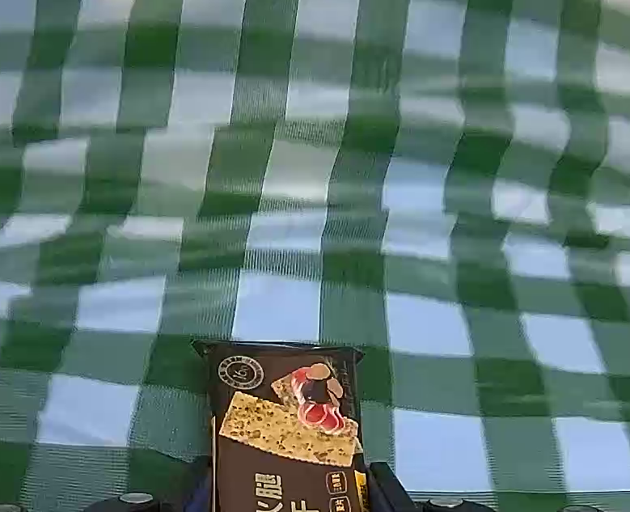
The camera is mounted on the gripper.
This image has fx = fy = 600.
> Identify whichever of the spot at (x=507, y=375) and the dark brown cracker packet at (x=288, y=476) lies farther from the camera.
the spot at (x=507, y=375)
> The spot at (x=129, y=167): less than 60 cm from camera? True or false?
true
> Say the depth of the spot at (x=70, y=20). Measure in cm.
29.2 cm
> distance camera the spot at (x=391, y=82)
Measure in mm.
314 mm
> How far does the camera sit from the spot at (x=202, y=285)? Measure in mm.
232 mm
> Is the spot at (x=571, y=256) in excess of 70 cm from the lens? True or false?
false
